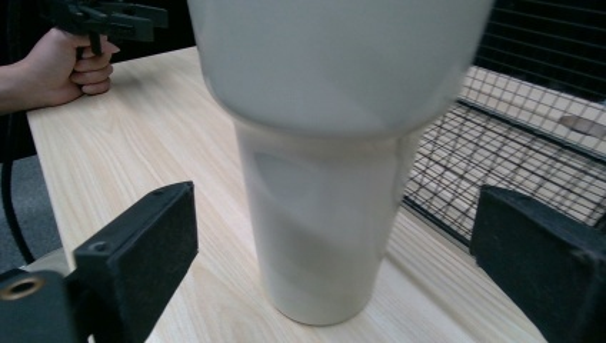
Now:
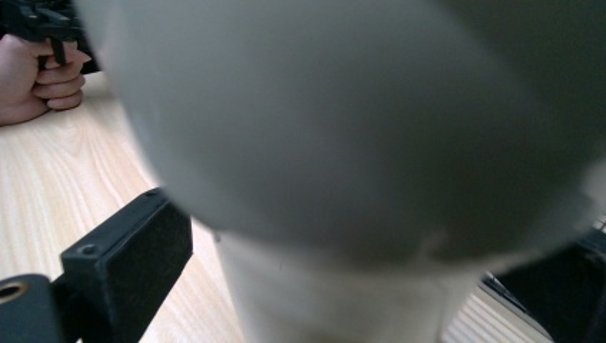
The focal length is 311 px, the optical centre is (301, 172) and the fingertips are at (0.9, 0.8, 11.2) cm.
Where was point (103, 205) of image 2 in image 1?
[137, 170]
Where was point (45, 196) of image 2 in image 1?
[89, 163]
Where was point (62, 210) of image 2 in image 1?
[104, 174]
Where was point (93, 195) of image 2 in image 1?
[128, 162]
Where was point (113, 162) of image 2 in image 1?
[141, 137]
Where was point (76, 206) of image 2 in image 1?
[115, 171]
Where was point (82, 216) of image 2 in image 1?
[121, 178]
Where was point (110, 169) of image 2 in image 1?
[140, 142]
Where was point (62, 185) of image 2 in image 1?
[101, 154]
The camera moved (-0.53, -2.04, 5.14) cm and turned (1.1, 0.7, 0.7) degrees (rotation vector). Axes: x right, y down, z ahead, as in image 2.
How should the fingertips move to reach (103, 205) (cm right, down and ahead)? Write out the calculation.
Same point in image 1: (137, 170)
Lens distortion: small
With the camera's turn undone = (137, 170) rotated by (-1.1, -0.7, -0.7) degrees = (132, 178)
Shift in x = 132 - 103 = 29 px
Pixels from centre = 132 - 301 = -169 px
Depth = (focal length · move right - pixels from centre · move ahead) / shift = (311 · (-0.53) - (-169) · 5.14) / 29 = (-164.83 - (-868.66)) / 29 = 703.83 / 29 = 24.3 cm
Right of the camera = (x - centre x) · depth / focal length = (103 - 301) · 24.3 / 311 = -15.5 cm
Down from the camera = (y - centre y) · depth / focal length = (205 - 172) · 24.3 / 311 = 2.6 cm
From the fingertips = (right, down, depth) - fingertips = (-15.5, 2.6, 24.3) - (0.9, 0.8, 11.2) = (-16.4, 1.8, 13.1) cm
Between the fingers? no
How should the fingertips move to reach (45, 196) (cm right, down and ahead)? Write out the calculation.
Same point in image 1: (89, 163)
Lens distortion: small
With the camera's turn undone = (89, 163) rotated by (-1.1, -0.7, -0.7) degrees = (83, 172)
Shift in x = 83 - 45 = 38 px
Pixels from centre = 83 - 301 = -218 px
Depth = (focal length · move right - pixels from centre · move ahead) / shift = (311 · (-0.53) - (-218) · 5.14) / 38 = (-164.83 - (-1120.52)) / 38 = 955.69 / 38 = 25.1 cm
Right of the camera ≈ -20.9 cm
Down from the camera ≈ 2.0 cm
From the fingertips = (right, down, depth) - fingertips = (-20.9, 2.0, 25.1) - (0.9, 0.8, 11.2) = (-21.8, 1.2, 13.9) cm
Between the fingers? no
